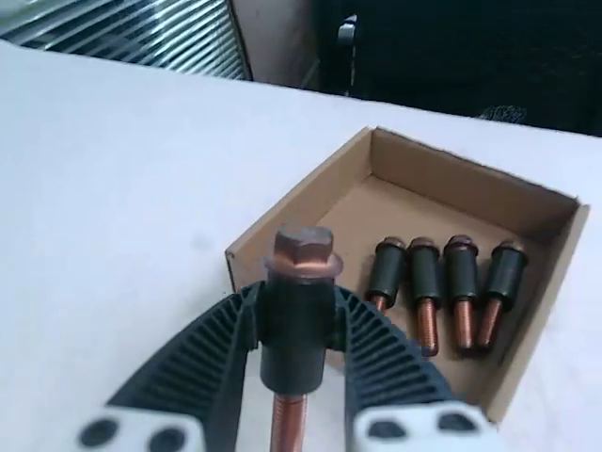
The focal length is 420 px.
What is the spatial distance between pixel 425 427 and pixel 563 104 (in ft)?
2.494

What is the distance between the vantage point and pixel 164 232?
30.6 cm

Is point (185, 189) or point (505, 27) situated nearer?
point (185, 189)

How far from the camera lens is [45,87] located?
46.0 cm

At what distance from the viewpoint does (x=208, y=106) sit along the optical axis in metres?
0.419

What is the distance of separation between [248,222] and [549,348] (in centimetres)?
20.7

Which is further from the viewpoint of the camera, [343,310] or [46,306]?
[46,306]

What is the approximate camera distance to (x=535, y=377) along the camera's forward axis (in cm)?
23.0

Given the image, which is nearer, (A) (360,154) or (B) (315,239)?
(B) (315,239)

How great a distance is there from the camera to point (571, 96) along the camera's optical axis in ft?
2.176

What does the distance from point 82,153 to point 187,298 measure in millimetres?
193

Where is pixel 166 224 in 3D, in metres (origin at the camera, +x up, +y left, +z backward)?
(0.001, 0.105, -0.312)

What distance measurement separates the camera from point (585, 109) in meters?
0.685

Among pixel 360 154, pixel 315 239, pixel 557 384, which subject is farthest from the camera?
pixel 360 154

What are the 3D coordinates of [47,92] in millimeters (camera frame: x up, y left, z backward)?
(142, 278, -451)

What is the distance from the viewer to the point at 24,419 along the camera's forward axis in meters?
0.218

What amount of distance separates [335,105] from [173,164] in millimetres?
163

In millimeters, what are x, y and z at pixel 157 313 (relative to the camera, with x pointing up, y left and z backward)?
(-53, 93, -261)

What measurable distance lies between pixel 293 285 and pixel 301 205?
16.5 centimetres

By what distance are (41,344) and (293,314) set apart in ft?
0.673

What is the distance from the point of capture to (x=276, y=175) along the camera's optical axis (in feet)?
1.138

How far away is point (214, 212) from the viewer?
0.320 m

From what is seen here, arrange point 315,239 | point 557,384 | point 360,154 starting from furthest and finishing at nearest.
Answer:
point 360,154 → point 557,384 → point 315,239
